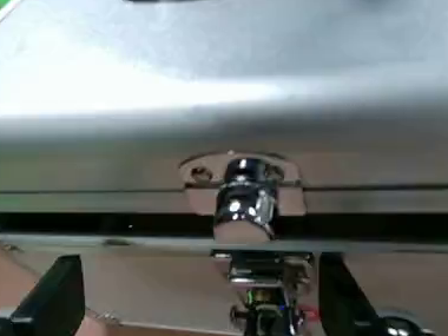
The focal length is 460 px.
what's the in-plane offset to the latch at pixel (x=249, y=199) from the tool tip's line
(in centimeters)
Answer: 1.4 cm to the right, 3.6 cm up
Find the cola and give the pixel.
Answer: I'd need a view that shows the cola, and this one doesn't.
